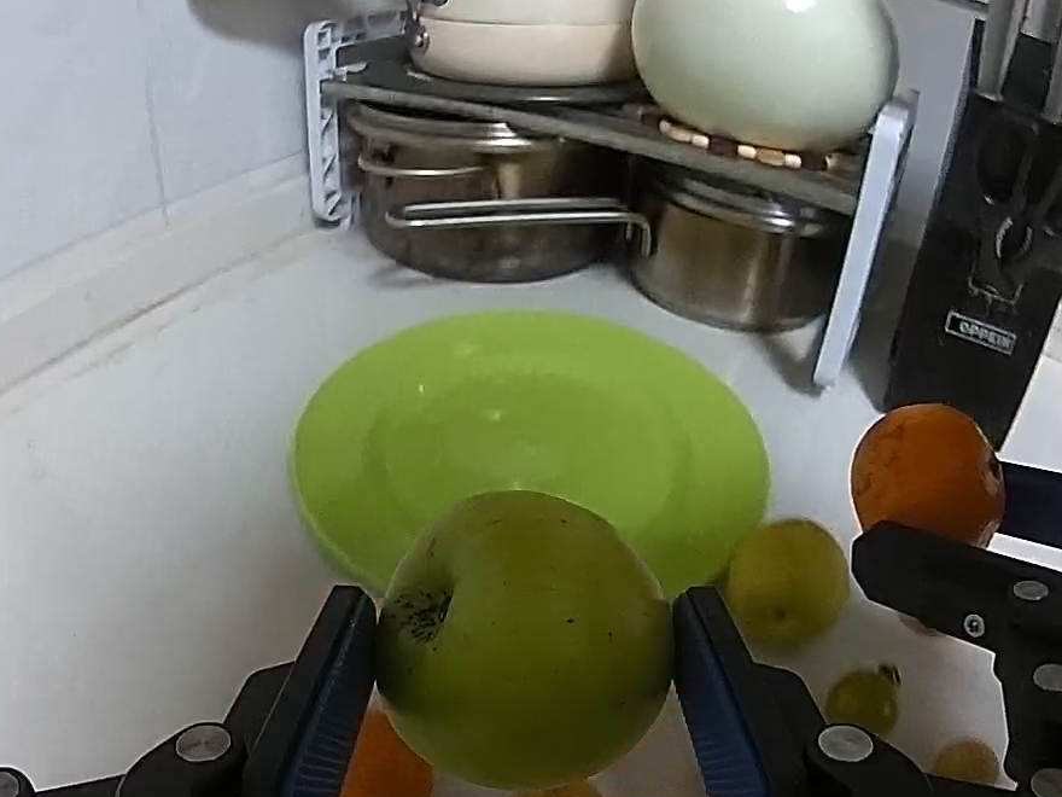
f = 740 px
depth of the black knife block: 12.9 in.
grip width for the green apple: 1.7 in.
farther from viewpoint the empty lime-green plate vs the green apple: The empty lime-green plate.
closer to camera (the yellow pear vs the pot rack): The yellow pear.
